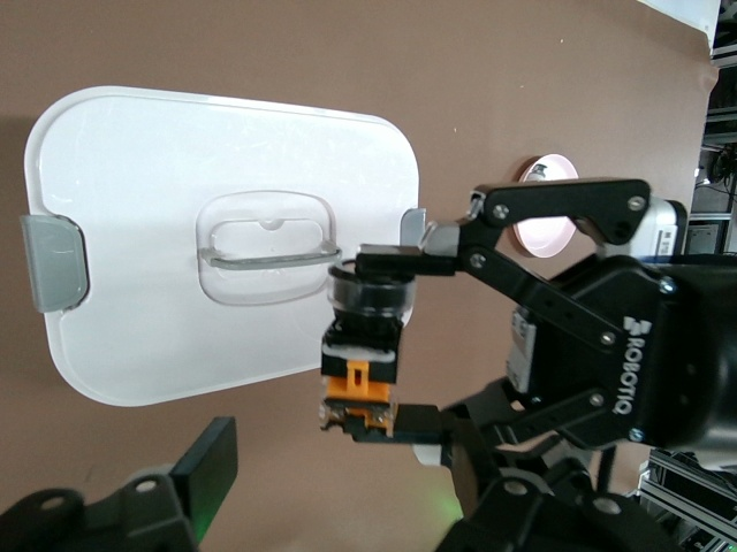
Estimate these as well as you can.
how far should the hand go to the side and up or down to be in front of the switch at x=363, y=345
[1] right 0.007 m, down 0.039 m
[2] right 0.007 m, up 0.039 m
[2] right 0.007 m, up 0.039 m

